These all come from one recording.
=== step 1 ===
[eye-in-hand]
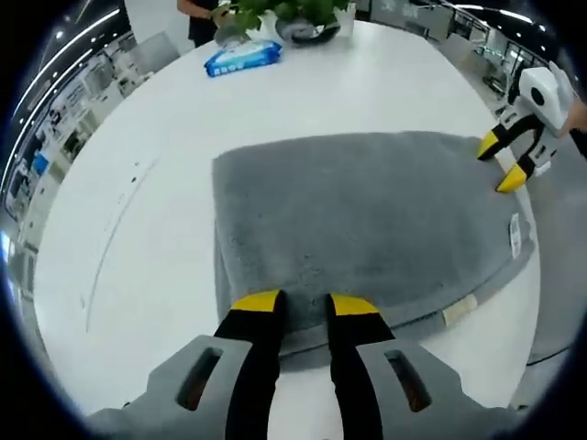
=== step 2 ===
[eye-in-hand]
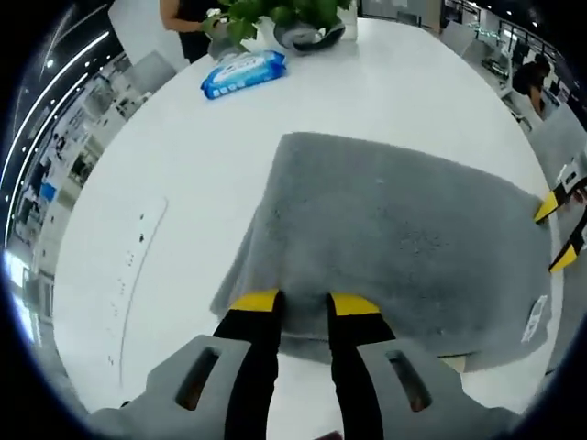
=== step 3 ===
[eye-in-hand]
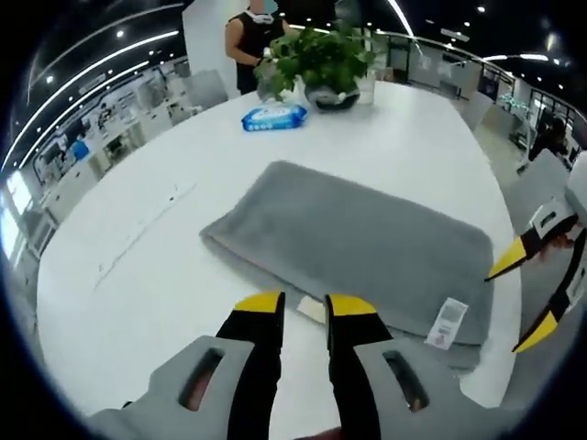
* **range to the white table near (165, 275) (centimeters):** 19.2
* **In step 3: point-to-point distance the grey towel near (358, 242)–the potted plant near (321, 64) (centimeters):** 49.5
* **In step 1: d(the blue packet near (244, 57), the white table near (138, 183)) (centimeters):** 32.1
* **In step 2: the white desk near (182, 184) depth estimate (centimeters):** 20.5
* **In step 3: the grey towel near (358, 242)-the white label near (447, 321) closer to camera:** white label
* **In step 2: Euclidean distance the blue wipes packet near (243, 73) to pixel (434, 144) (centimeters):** 33.4
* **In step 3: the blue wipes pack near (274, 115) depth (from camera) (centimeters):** 46.4
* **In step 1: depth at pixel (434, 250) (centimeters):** 12.0
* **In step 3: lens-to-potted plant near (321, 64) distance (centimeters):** 42.3
